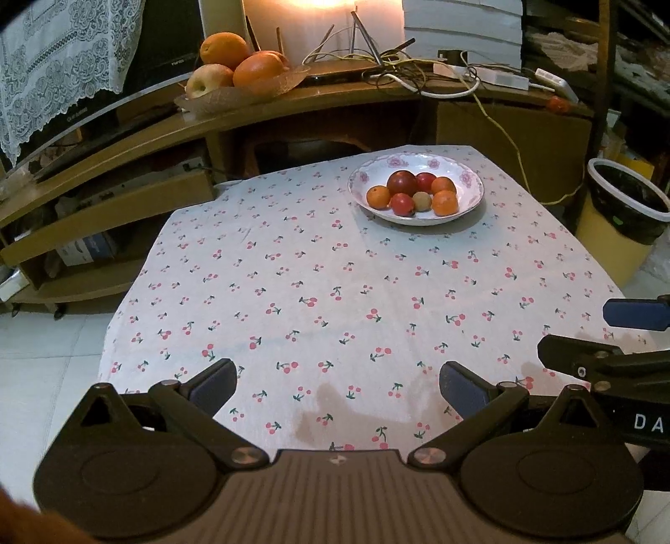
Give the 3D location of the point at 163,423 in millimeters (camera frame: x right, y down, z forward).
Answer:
(-53, 41, 78)

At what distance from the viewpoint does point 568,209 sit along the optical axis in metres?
0.694

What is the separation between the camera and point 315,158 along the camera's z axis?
597 mm

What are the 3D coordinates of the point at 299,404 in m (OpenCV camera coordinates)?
(-0.030, 0.089, 0.233)

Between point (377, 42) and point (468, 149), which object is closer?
point (468, 149)

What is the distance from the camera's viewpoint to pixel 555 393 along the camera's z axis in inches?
7.97

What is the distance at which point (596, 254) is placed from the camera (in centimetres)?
55.2

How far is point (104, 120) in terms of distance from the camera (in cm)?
57.6

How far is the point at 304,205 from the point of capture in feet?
1.407

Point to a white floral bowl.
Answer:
(470, 196)

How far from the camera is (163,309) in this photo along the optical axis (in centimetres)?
31.6

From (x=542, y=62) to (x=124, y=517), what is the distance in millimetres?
1083

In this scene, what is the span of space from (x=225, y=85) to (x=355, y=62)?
320 mm

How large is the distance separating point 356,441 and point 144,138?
0.567 m

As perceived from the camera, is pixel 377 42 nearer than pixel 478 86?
No

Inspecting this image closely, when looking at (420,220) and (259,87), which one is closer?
(420,220)

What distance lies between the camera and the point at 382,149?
51.5 cm

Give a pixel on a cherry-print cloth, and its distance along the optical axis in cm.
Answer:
(335, 293), 31.0 cm

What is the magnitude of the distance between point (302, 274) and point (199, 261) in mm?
142
